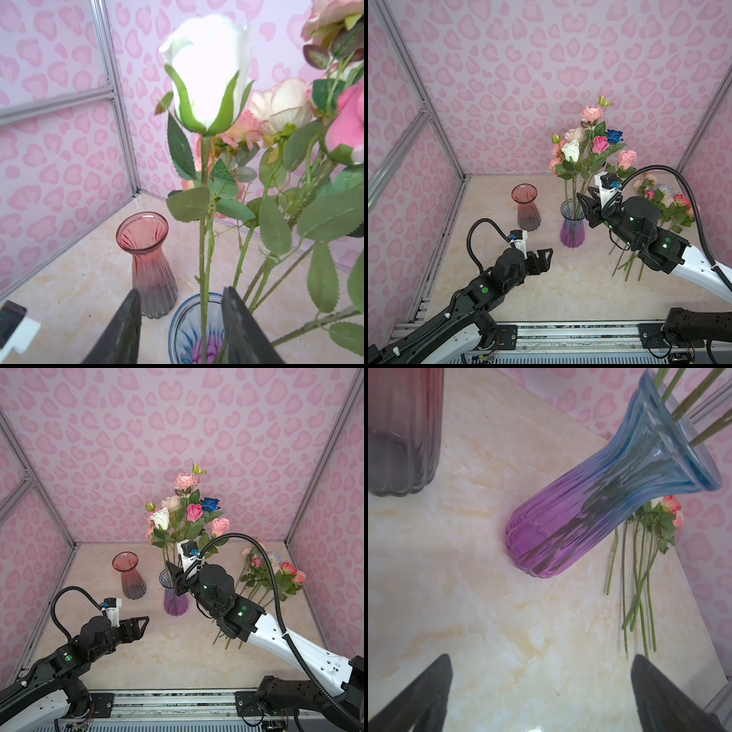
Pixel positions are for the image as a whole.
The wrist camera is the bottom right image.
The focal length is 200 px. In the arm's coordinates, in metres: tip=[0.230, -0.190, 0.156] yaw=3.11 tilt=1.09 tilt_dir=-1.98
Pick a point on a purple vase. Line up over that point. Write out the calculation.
Purple vase: at (571, 525)
Spot straight below the gripper: (450, 669)
Gap right in the picture ~ 0.071 m
Gap up in the picture ~ 0.125 m
Picture right, in the arm's axes = (cos(yaw), sin(yaw)) = (cos(3.11), sin(3.11)) = (-1.000, 0.032)
Picture up, in the arm's axes = (-sin(yaw), cos(yaw)) = (-0.032, -1.000)
Move = gap right * picture right + gap up * picture up = 0.071 * (-1.000, 0.032) + 0.125 * (-0.032, -1.000) = (-0.075, -0.123) m
Goal = tip + move = (0.230, -0.190) + (-0.075, -0.123) = (0.155, -0.313) m
Distance to move = sqrt((-0.075)**2 + (-0.123)**2) = 0.144 m
Already lined up (within 0.02 m)? 0.144 >= 0.02, so no
